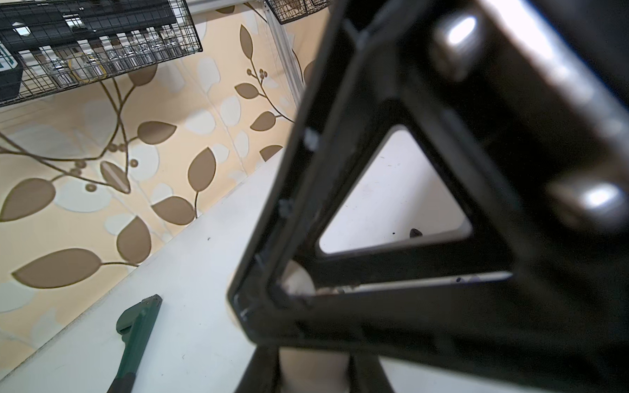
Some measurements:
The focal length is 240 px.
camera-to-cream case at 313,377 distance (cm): 6.4
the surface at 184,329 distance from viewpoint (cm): 35.2
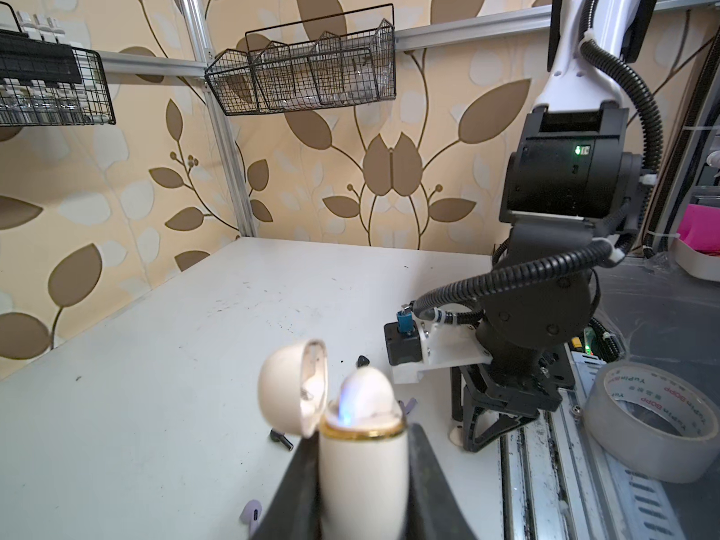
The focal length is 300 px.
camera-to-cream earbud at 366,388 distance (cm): 7.5
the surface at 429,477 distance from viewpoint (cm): 7.1
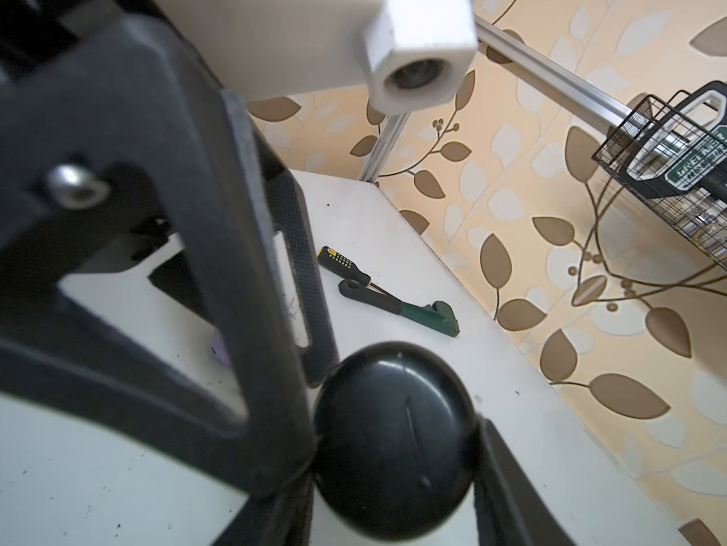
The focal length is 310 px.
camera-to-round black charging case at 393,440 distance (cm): 8.2
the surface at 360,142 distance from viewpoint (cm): 82.1
